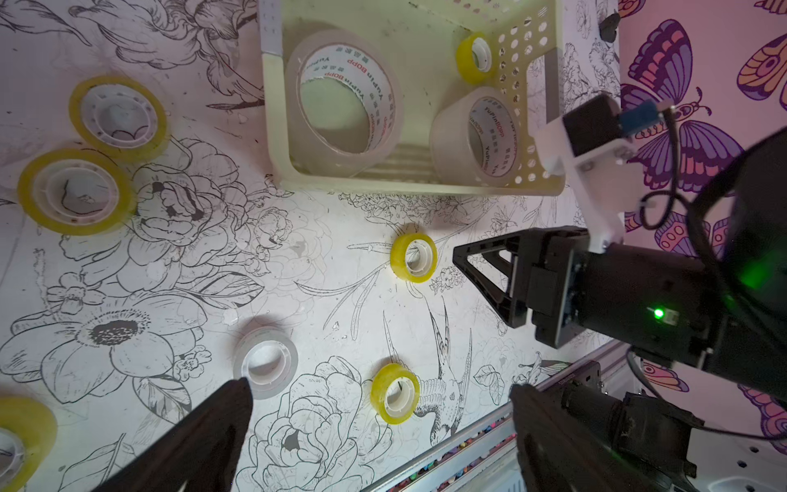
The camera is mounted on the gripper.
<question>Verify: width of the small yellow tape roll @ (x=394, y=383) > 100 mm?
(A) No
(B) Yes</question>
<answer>(A)</answer>
